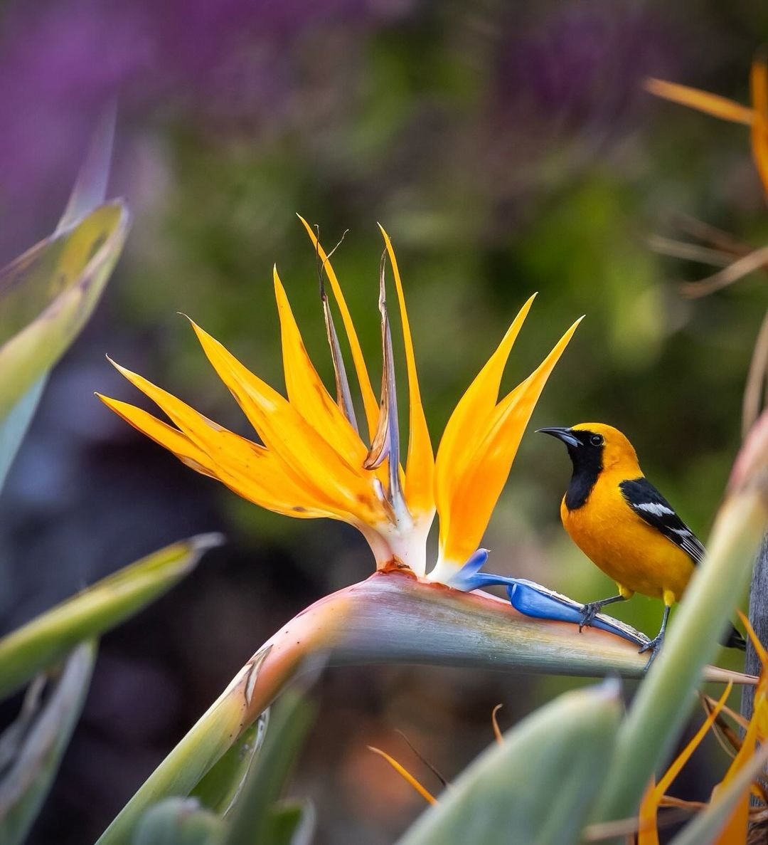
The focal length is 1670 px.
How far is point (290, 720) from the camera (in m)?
0.559
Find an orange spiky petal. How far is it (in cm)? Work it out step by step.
Pixel: (491, 464)
Opposite edges: (442, 573), (579, 319)
Size in pixels = √((579 - 442)² + (573 - 319)²) = 289 px
True size ≈ 12.7 cm
Depth = focal length × true size / size in pixels = 1670 × 12.7 / 289 = 73.4 cm
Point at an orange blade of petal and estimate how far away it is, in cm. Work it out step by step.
Pixel: (417, 415)
Opposite edges: (382, 227), (424, 511)
Size in pixels = √((424 - 382)² + (511 - 227)²) = 287 px
True size ≈ 13.2 cm
Depth = focal length × true size / size in pixels = 1670 × 13.2 / 287 = 76.8 cm
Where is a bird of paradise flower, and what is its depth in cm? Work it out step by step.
Pixel: (339, 451)
Opposite edges: (99, 397), (508, 465)
Size in pixels = √((508 - 99)² + (465 - 397)²) = 415 px
True size ≈ 18.4 cm
Depth = focal length × true size / size in pixels = 1670 × 18.4 / 415 = 74.0 cm
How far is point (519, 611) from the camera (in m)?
0.733
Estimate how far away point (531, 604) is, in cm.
73.1
